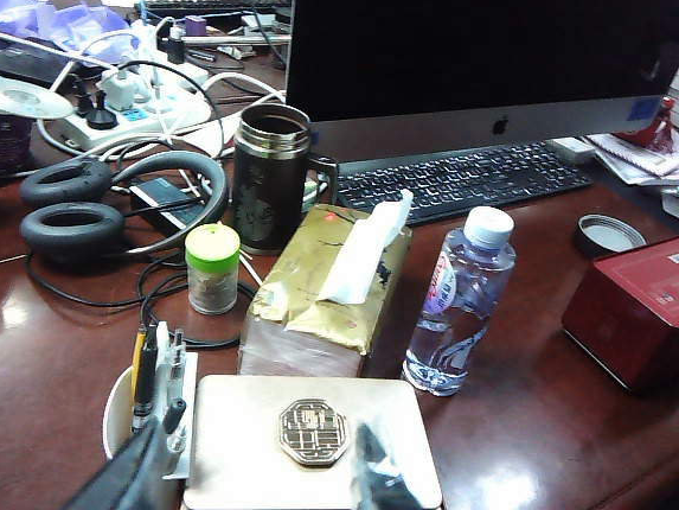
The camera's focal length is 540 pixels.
To point straight at the wooden box @ <312, 438>, the robot's hand shifts in its camera picture down.
Aligning the TCP with the pen holder @ <115, 415> requires a shift to the left.
From the viewpoint of this photo, the pen holder @ <115, 415> is three hundred twenty-eight millimetres away.
Lining my fingers up with the wooden box @ <312, 438> takes a sideways move of nine millimetres right.
